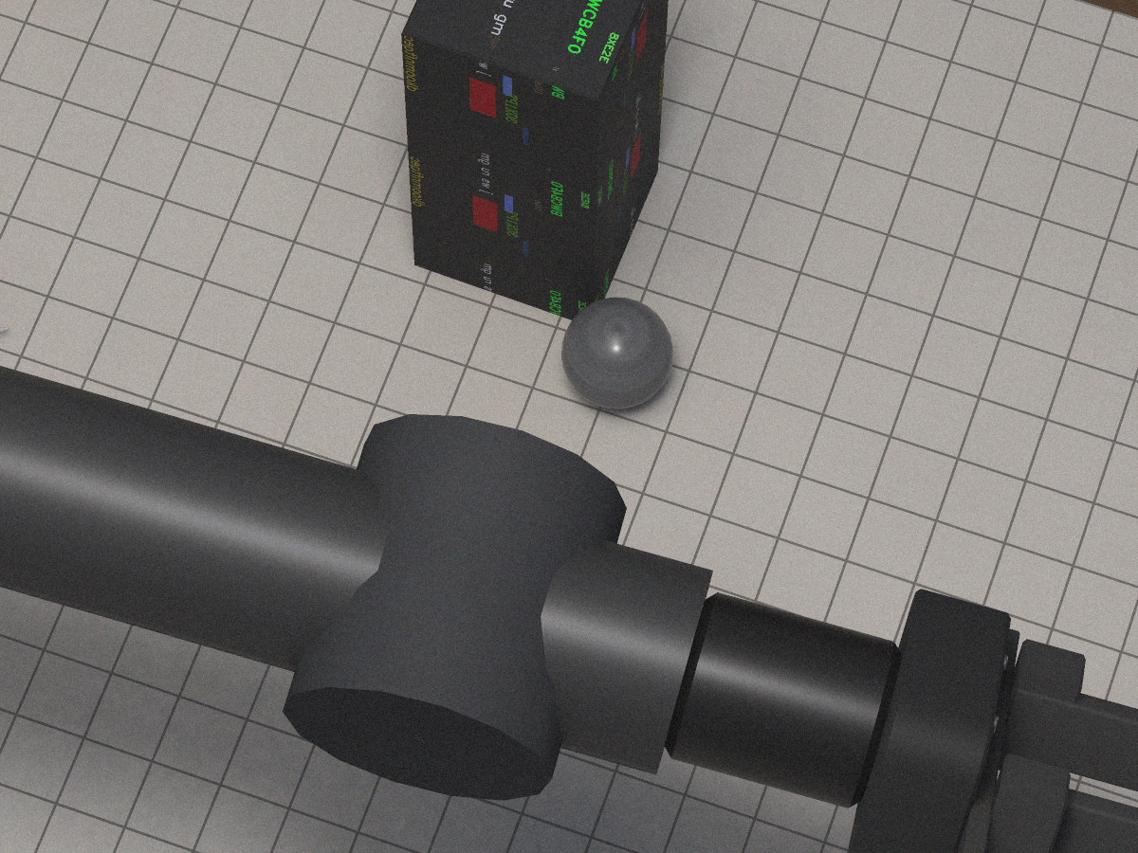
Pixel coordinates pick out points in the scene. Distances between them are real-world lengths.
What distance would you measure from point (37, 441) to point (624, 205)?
345 mm

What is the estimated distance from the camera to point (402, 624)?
121.8cm

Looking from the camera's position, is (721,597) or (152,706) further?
(152,706)

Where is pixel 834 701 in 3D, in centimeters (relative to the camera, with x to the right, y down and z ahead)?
(7.6, 7.9, 123.2)

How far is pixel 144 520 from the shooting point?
1229mm

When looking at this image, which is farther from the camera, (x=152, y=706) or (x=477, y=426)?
(x=152, y=706)

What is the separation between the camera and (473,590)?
1.222 metres

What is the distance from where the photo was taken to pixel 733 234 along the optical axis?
1.562 m

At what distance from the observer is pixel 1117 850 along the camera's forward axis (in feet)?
4.022

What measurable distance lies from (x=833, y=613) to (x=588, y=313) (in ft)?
0.448

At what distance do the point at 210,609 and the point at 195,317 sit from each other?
326 mm

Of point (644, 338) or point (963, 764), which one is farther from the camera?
point (644, 338)

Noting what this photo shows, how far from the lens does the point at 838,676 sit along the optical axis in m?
1.235

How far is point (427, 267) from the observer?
5.095 feet

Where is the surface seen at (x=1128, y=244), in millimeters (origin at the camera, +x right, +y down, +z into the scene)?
(204, -67, 1562)

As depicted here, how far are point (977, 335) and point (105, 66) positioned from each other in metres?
0.338

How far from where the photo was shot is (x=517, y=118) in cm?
141.8

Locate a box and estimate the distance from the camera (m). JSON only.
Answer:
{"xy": [532, 140], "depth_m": 1.428}
